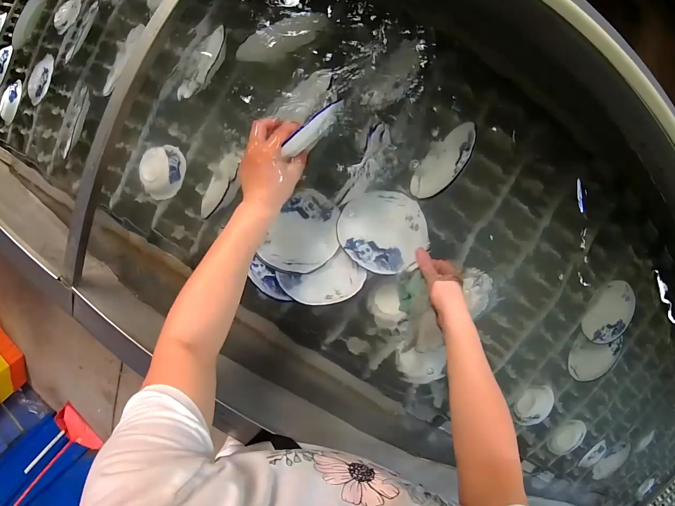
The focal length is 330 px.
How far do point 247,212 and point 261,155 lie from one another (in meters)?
0.072

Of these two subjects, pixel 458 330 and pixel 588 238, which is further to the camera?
pixel 588 238

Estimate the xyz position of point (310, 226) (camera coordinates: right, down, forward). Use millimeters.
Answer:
(-43, -42, 518)

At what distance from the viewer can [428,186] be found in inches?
19.13

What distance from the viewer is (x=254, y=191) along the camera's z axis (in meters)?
0.388

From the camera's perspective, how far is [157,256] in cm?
54.9

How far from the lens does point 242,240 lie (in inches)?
14.72

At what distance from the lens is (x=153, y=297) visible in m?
0.539

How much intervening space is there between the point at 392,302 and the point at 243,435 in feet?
1.025

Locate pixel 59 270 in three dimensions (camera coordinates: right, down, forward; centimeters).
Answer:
(-44.0, 2.1, 38.4)

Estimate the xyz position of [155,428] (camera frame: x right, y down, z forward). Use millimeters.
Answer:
(-138, 132, 196)

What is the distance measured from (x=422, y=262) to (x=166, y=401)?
371 mm

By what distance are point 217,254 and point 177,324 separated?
9.5 centimetres

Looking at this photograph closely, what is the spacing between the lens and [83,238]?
0.367 m

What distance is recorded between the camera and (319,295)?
1.680 feet

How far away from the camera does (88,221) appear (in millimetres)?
360

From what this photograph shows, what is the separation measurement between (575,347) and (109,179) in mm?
996

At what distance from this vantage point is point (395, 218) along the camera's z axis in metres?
0.526

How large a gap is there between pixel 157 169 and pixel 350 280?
38.1cm
